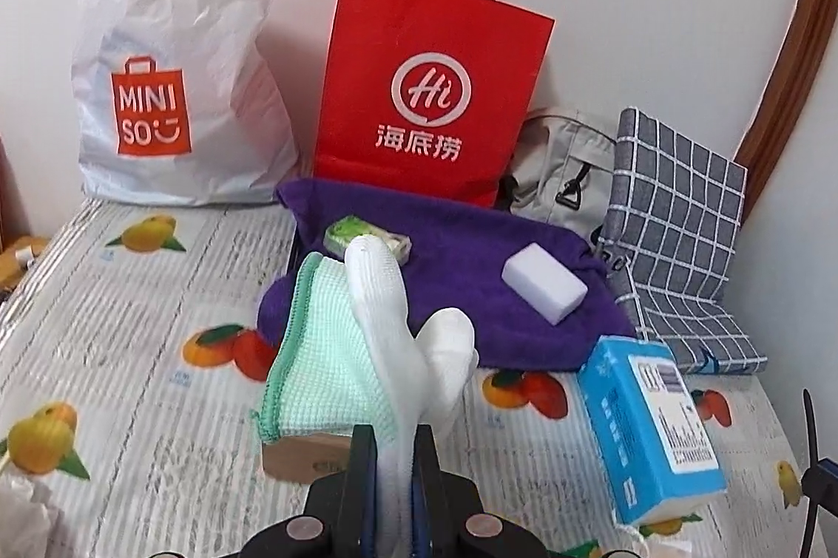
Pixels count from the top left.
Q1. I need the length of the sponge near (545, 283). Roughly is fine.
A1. close to 8 centimeters

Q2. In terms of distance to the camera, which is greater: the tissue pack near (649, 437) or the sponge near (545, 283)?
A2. The sponge is farther.

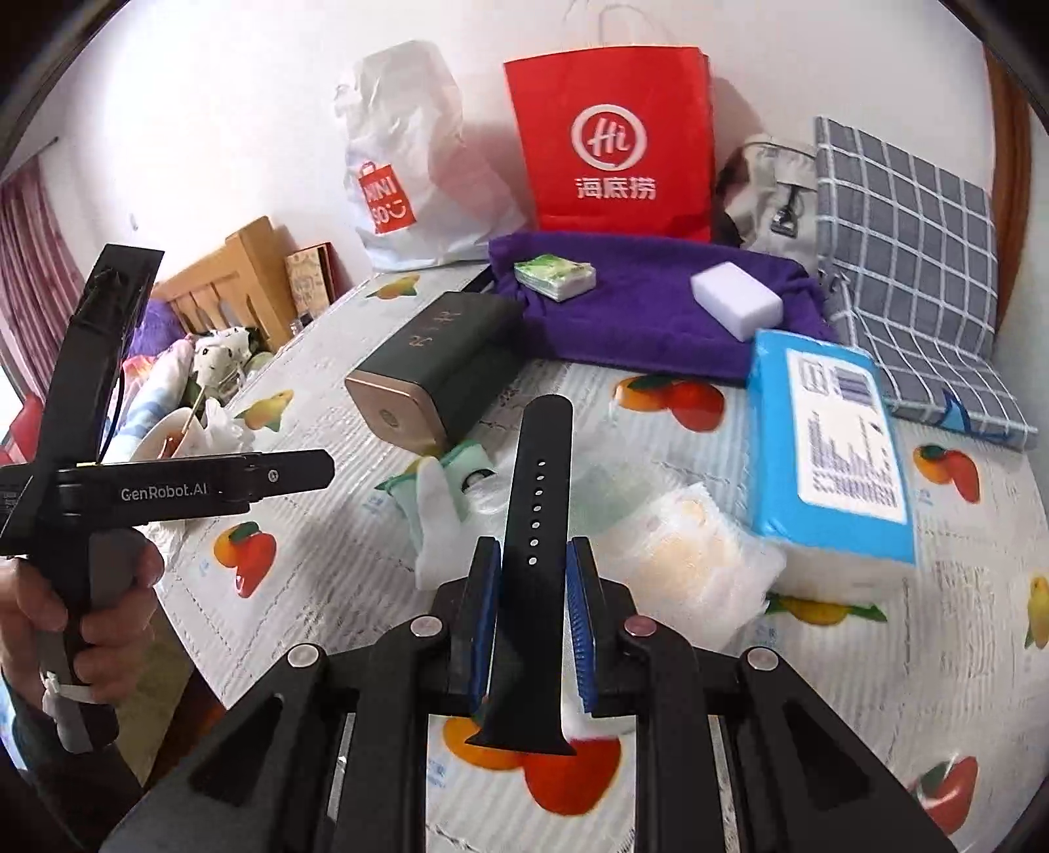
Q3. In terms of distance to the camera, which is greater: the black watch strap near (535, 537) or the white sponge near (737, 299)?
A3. The white sponge is farther.

